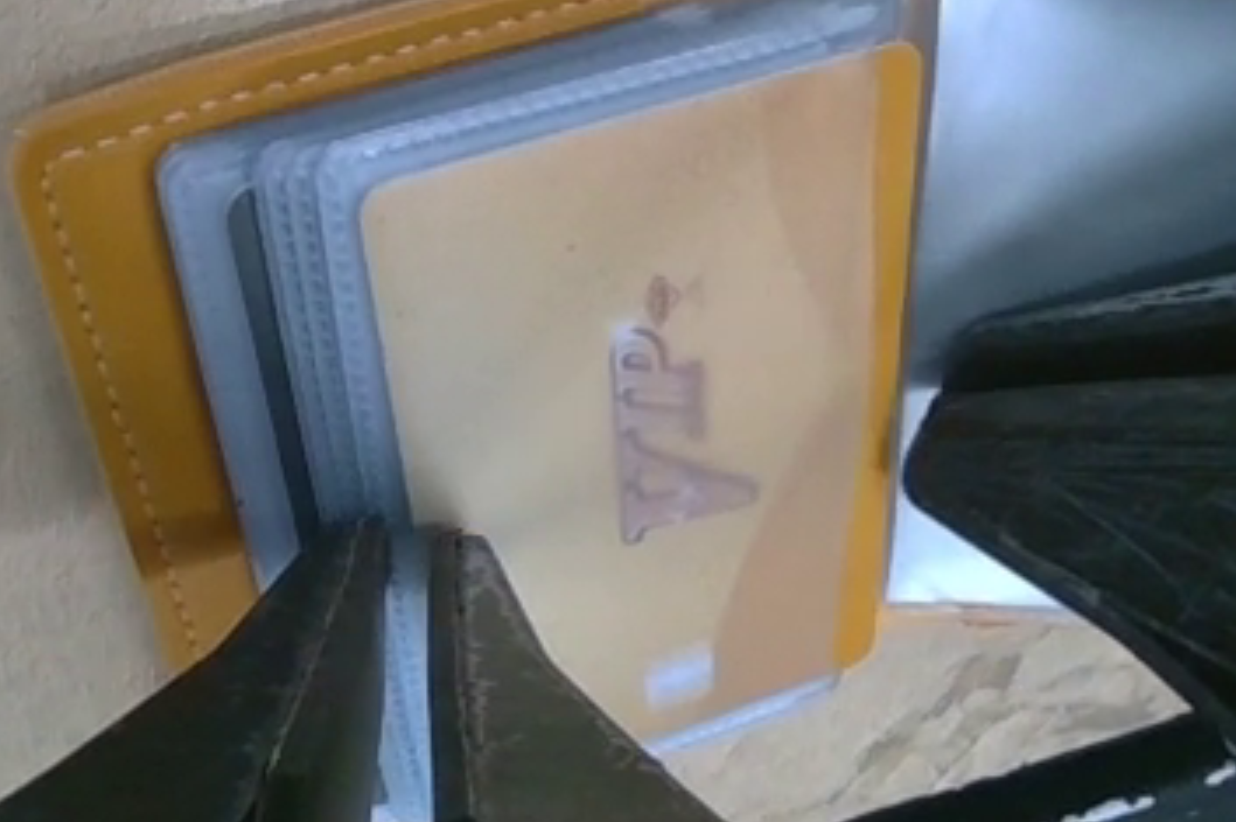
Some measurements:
width of the tan credit card at x=642, y=271 in scene - 0.053 metres
viewer distance to the tan credit card at x=642, y=271 - 0.140 metres
